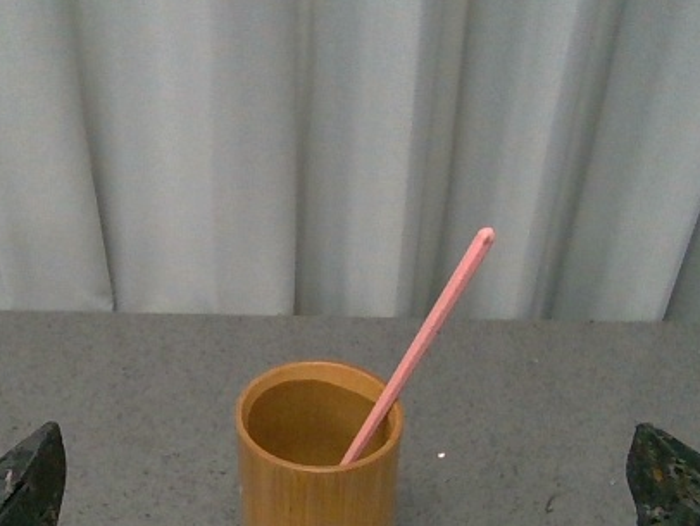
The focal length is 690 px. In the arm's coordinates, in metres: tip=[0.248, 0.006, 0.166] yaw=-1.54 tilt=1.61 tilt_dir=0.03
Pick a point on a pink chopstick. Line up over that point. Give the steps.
Pink chopstick: pixel (485, 237)
Spot straight below the gripper: below the image
Gap right in the image ≈ 0.078 m
Gap up in the image ≈ 0.188 m
Image right, in the arm's axes = (cos(yaw), sin(yaw)) = (cos(-1.54), sin(-1.54)) = (0.031, -1.000)
Image up, in the arm's axes = (-sin(yaw), cos(yaw)) = (1.000, 0.031)
Move = gap right * image right + gap up * image up = 0.078 * (0.031, -1.000) + 0.188 * (1.000, 0.031) = (0.190, -0.072) m
Target = tip + move = (0.248, 0.006) + (0.190, -0.072) = (0.438, -0.066) m
Length of the move = sqrt(0.190^2 + (-0.072)^2) = 0.203 m
Lined up to begin with (within 0.02 m)? 0.203 >= 0.02, so no
